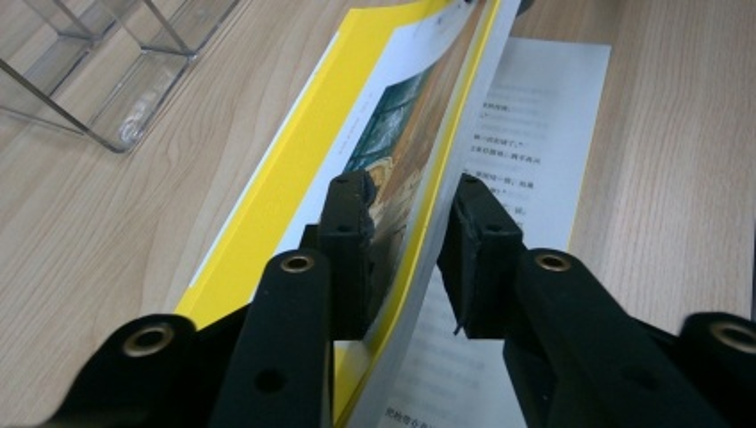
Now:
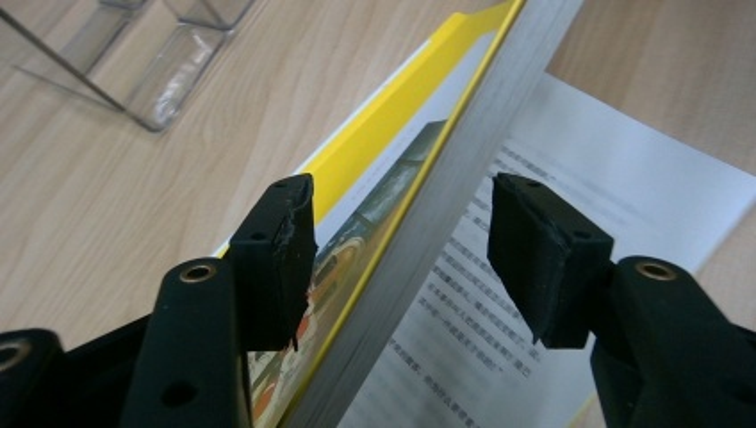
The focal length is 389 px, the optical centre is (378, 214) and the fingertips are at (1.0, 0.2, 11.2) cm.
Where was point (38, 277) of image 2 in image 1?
out of view
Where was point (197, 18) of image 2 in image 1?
[161, 45]
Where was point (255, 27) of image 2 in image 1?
[219, 52]
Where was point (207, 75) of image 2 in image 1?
[171, 98]
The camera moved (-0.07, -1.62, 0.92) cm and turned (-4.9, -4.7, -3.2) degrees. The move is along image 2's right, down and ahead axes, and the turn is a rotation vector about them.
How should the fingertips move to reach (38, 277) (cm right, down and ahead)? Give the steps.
In image 1: out of view, so can't triangulate
Estimated depth ≈ 21.4 cm
Right of the camera ≈ -18.9 cm
Down from the camera ≈ 3.5 cm
Offset = (right, down, depth) - fingertips = (-18.9, 3.5, 21.4) - (1.0, 0.2, 11.2) = (-19.9, 3.3, 10.2) cm
Would the fingertips close on that exact spot? no
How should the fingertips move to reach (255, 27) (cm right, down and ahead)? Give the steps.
In image 1: (219, 52)
Lens distortion: small
Corrected for the turn = (219, 52) rotated by (4.9, 4.7, 3.2) degrees = (260, 9)
Shift in y = 9 - 27 = -18 px
Pixels from centre = 9 - 214 = -205 px
Depth = (focal length × move down - pixels from centre × move ahead) / shift = (389 × (-1.62) - (-205) × 0.92) / (-18) = (-630.18 - (-188.6)) / (-18) = -441.58 / (-18) = 24.5 cm
Right of the camera = (x - centre x) × depth / focal length = (255 - 378) × 24.5 / 389 = -7.7 cm
Down from the camera = (y - centre y) × depth / focal length = (27 - 214) × 24.5 / 389 = -11.8 cm
Offset = (right, down, depth) - fingertips = (-7.7, -11.8, 24.5) - (1.0, 0.2, 11.2) = (-8.7, -12.0, 13.3) cm
Would the fingertips close on that exact spot? no
